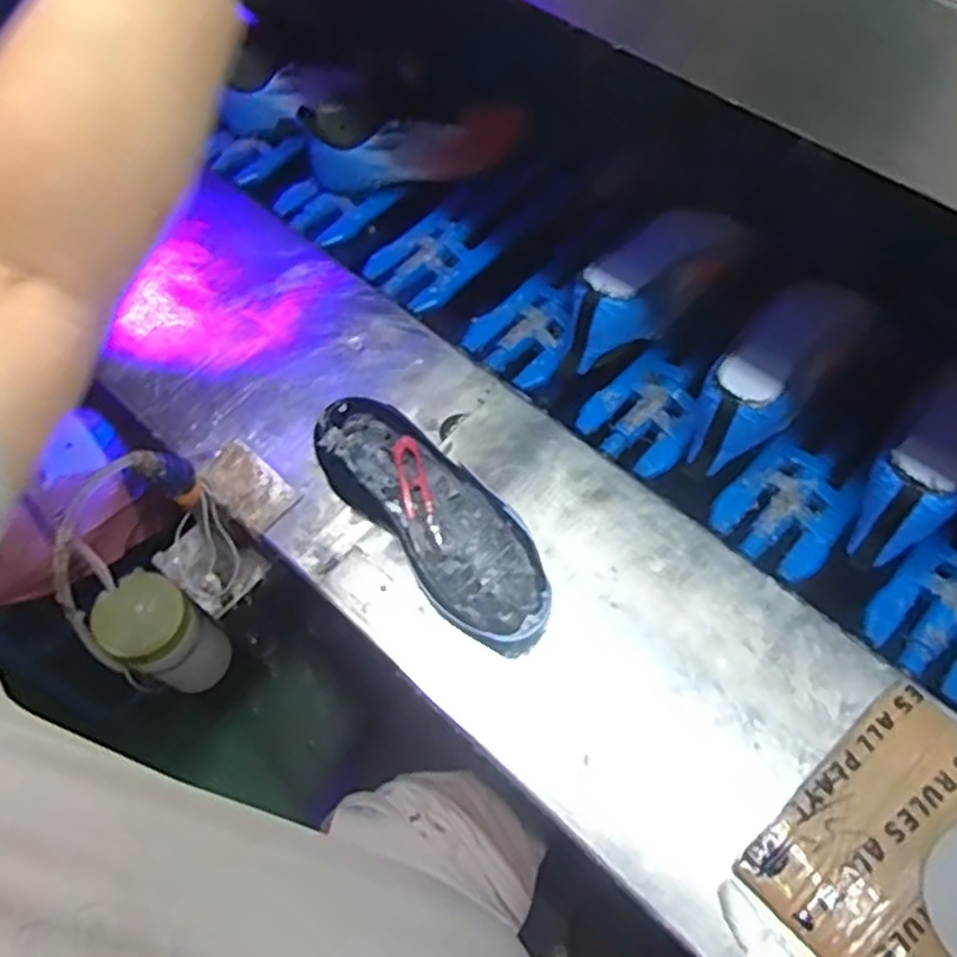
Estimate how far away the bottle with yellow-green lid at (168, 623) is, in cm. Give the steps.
Endpoints: (105, 590), (209, 689)
Actual size ≈ 13.0 cm
Size in the image = sqrt((209 - 105)^2 + (689 - 590)^2) = 144 px
Focal length ≈ 760 px
Depth = focal length * actual size / size in the image = 760 * 13.0 / 144 = 68.6 cm
